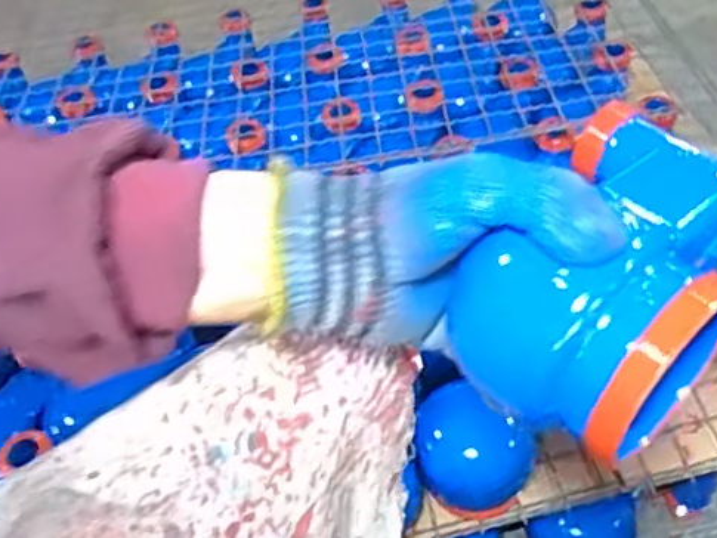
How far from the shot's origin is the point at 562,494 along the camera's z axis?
0.68 metres

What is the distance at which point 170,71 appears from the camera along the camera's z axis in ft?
3.37

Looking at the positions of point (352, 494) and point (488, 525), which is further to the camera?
point (488, 525)

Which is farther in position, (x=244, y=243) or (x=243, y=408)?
(x=243, y=408)

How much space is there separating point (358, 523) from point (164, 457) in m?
0.13

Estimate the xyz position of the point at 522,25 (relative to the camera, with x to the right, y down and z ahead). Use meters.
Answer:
(0.191, -0.284, 0.978)

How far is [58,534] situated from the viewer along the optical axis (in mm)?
369

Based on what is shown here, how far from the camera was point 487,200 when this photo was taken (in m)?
0.30

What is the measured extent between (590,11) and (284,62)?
36.5 centimetres

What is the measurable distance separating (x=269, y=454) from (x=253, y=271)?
0.327 ft

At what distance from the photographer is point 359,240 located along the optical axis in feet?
1.02

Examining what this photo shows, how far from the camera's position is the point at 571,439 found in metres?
0.71

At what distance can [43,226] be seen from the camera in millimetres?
306

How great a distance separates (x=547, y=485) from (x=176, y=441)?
41.0 centimetres

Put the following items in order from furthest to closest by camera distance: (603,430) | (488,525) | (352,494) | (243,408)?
1. (488,525)
2. (352,494)
3. (243,408)
4. (603,430)

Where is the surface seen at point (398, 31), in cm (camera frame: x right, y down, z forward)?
(4.8, -28.2, 99.9)

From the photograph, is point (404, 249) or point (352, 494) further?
point (352, 494)

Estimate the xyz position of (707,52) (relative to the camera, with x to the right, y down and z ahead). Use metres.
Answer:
(0.524, -0.325, 1.250)

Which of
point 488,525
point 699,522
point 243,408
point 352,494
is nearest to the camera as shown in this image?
point 243,408

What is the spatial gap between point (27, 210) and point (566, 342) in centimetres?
20.0

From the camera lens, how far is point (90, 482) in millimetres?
377

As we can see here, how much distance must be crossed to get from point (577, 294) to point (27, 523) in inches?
10.29

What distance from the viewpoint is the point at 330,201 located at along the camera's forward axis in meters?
0.31
